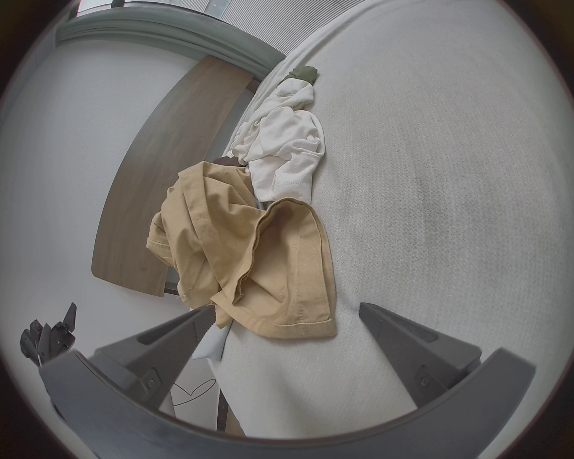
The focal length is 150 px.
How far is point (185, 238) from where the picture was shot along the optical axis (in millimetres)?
138

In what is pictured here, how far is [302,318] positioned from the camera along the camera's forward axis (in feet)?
0.309

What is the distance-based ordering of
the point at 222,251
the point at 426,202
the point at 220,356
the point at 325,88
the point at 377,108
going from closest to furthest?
the point at 426,202 → the point at 377,108 → the point at 222,251 → the point at 325,88 → the point at 220,356

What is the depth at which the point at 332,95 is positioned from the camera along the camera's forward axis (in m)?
0.157

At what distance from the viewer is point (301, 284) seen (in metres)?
0.100

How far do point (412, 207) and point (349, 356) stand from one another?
94mm

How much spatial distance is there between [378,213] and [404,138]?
0.059 meters

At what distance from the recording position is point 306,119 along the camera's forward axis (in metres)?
0.158

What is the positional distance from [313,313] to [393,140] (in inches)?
5.19

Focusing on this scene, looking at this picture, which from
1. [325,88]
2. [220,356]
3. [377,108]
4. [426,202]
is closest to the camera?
[426,202]

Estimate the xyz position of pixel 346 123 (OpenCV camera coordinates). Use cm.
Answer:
(5.9, -10.7, 13.0)

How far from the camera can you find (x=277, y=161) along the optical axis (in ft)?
0.575

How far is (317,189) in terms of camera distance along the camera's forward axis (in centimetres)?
13.9

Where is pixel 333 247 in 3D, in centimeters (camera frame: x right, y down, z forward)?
(3.4, 1.3, 10.9)

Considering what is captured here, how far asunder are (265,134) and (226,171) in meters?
0.071

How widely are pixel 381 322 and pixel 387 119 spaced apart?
142mm

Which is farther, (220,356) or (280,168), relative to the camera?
(220,356)

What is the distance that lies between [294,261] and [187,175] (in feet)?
0.506

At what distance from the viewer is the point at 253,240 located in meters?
0.136

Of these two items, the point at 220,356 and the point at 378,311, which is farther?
the point at 220,356

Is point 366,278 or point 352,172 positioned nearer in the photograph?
point 366,278

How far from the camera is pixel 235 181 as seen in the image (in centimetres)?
18.5

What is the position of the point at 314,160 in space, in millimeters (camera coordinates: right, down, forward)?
(26, -67, 139)
